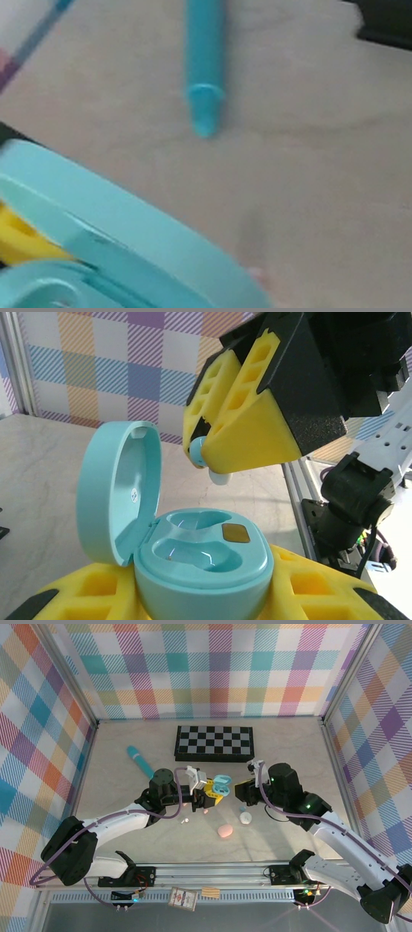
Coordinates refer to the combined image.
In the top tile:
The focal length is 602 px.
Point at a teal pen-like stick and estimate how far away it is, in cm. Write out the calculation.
Location: (203, 29)
Edge pixels: (185, 33), (225, 33)
Apparent span = 225 - 185 = 40 px
Actual span: about 3.4 cm
Depth = focal length * actual span / apparent span = 602 * 3.4 / 40 = 51.2 cm
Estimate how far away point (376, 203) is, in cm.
39.1
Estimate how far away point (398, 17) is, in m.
0.421
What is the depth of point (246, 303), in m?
0.097
